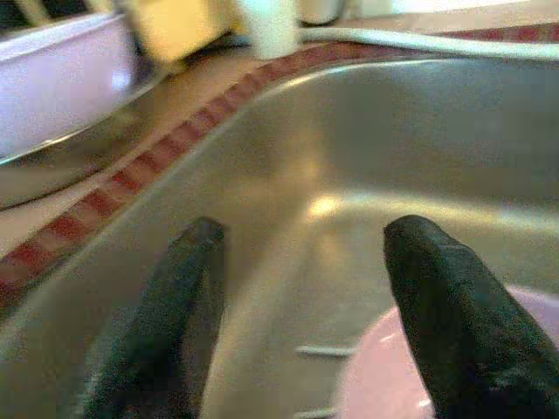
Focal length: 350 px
Query: Find the distance between the spot at pixel (157, 195) and the camera.
A) 31.9 cm B) 20.0 cm C) 12.5 cm
Result: B)
Query: How far is the spot at pixel (265, 336) from me, looking through this camera?
A) 14.3 cm B) 4.4 cm C) 25.7 cm D) 7.9 cm
Result: C)
Query: Along the viewing direction, how far away is the spot at pixel (44, 264)?
A) 6.6 cm B) 10.1 cm C) 23.6 cm D) 15.4 cm
Result: D)
